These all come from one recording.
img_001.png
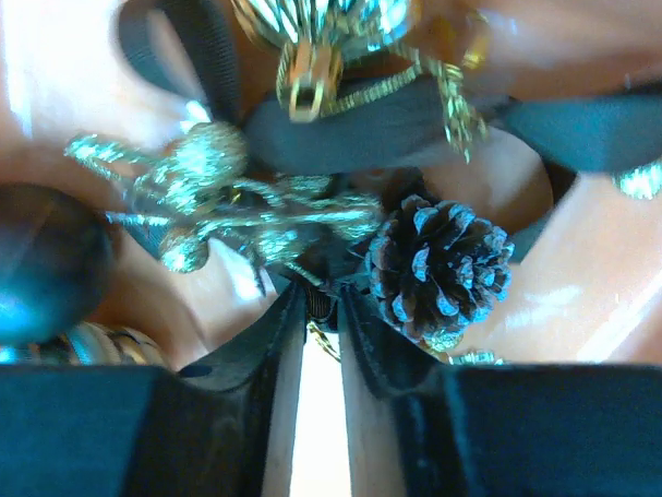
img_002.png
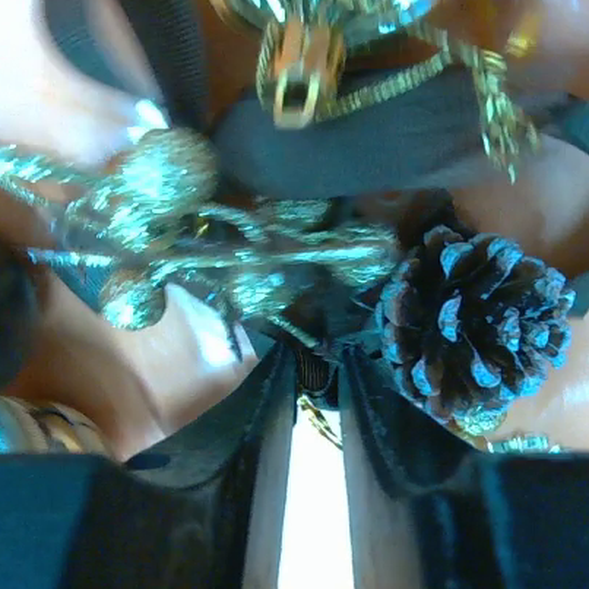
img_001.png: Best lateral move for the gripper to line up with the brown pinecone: right.
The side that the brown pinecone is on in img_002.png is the right.
